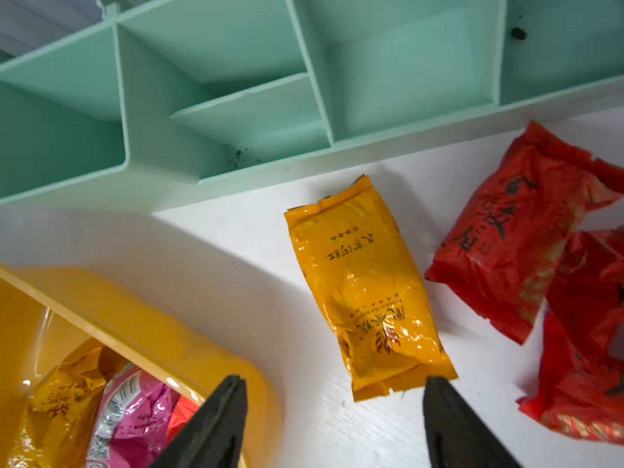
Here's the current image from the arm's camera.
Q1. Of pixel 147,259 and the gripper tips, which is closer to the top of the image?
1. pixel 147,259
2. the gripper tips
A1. 1

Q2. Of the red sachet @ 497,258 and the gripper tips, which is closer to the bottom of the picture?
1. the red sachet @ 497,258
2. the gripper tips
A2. 2

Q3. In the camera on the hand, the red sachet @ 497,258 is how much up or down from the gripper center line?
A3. Up by 8 mm.

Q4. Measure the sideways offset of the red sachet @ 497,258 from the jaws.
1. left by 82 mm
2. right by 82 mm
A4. 2

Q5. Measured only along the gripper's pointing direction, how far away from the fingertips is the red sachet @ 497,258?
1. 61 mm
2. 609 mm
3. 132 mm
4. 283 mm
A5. 1

